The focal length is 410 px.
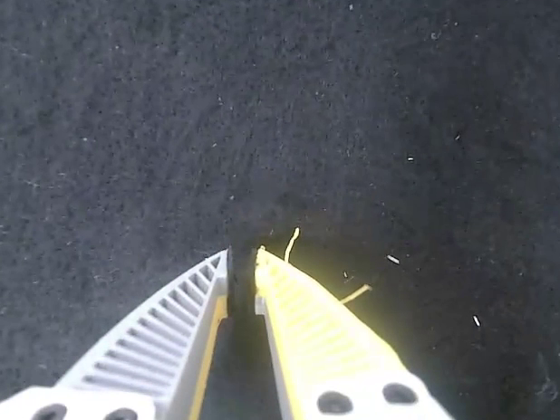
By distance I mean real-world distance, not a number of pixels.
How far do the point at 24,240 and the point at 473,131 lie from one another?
155mm

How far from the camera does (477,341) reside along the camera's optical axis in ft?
0.457

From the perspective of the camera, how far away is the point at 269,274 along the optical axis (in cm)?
11.5

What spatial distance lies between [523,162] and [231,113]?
10.3 cm

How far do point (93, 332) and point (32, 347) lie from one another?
0.019m

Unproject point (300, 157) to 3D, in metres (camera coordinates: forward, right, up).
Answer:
(0.141, 0.007, 0.018)

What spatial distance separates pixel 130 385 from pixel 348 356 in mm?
42

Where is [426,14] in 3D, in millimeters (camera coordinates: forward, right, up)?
(149, 53, 71)

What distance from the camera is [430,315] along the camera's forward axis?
5.48 inches

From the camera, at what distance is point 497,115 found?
14.8 cm

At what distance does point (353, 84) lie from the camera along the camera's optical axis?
0.474 feet

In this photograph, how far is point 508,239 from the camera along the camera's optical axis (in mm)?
143

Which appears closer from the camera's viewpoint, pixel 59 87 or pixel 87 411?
pixel 87 411

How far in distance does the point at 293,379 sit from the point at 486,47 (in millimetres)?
136

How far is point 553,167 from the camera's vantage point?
5.79 inches

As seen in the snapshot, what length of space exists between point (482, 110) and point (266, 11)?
0.275 ft

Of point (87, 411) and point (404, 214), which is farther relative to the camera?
point (404, 214)

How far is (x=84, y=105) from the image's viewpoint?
0.450ft

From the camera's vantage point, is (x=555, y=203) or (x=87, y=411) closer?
(x=87, y=411)

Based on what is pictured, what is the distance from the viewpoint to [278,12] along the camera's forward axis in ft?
0.476

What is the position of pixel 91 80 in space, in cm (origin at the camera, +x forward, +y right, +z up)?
(13.8, -6.4, 4.4)
